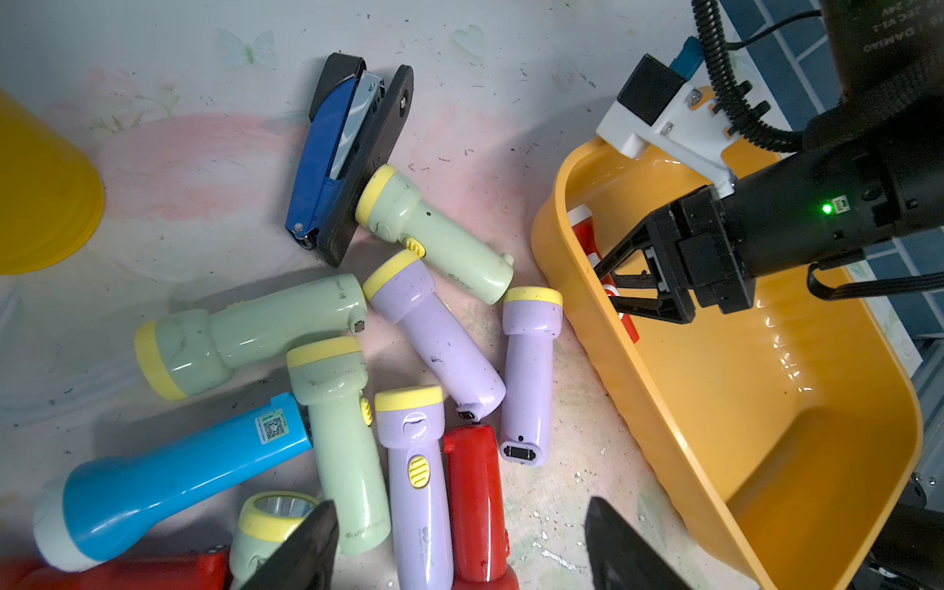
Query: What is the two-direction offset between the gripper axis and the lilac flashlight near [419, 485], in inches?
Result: left by 1.0 inches and down by 3.6 inches
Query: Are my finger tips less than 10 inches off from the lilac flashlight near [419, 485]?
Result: yes
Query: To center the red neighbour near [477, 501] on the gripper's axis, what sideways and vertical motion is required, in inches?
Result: right by 0.4 inches and down by 4.4 inches
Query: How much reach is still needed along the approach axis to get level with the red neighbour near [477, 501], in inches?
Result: 3.1 inches
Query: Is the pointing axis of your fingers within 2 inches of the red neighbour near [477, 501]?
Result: no
